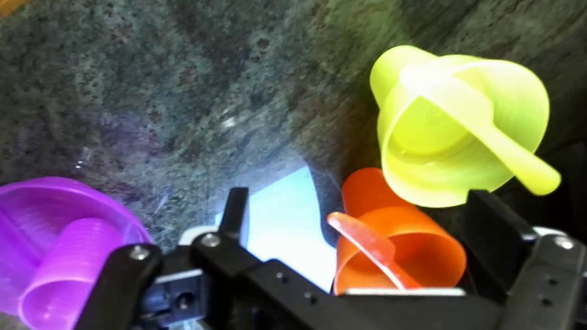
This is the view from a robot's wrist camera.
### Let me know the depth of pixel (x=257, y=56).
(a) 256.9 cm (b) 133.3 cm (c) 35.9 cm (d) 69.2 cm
c

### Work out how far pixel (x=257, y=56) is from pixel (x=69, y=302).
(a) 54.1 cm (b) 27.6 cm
b

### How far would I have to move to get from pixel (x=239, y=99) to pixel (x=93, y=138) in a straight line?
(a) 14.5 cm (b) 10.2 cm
a

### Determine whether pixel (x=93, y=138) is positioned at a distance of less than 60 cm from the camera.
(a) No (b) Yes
b

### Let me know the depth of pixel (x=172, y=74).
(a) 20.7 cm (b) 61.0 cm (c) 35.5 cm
c

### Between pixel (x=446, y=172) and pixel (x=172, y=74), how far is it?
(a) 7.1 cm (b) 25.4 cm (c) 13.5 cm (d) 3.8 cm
b

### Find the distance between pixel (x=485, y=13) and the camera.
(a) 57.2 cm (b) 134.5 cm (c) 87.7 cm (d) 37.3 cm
d

